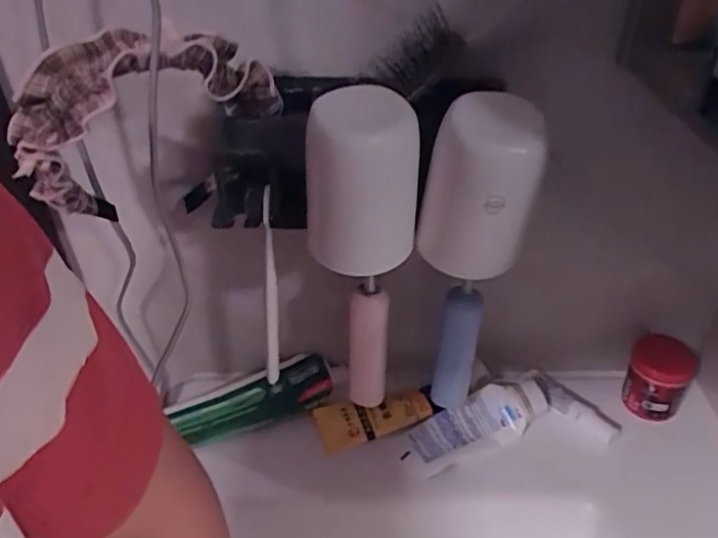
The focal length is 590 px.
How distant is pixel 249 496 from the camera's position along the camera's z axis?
1.664 feet

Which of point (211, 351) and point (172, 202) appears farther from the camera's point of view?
point (211, 351)

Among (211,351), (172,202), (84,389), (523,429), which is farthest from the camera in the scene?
(211,351)

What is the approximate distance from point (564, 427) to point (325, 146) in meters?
0.364

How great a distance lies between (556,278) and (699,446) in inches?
7.09

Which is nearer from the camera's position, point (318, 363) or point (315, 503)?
point (315, 503)

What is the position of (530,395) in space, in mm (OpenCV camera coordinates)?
(159, 117, 550)

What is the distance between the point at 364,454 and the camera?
528 mm

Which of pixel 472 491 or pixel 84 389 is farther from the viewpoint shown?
pixel 472 491

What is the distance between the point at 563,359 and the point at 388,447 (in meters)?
0.210

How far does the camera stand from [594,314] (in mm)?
551

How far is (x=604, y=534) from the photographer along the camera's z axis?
0.468 meters

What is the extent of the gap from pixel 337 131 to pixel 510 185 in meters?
0.109

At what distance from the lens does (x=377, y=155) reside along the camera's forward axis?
0.286m

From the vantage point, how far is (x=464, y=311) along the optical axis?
1.509 ft

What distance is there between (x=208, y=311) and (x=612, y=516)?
39.4 centimetres

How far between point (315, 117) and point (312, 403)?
31.8 cm

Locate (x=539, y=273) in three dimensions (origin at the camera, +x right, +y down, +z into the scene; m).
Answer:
(0.153, 0.004, 0.504)

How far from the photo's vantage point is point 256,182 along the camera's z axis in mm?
396

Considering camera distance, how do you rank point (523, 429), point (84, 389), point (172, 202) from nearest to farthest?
point (84, 389), point (172, 202), point (523, 429)

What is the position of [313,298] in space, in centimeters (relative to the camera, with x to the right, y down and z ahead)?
(-4.3, 2.7, 55.8)

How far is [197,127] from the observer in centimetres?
40.8

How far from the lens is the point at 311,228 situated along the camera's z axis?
0.376 metres
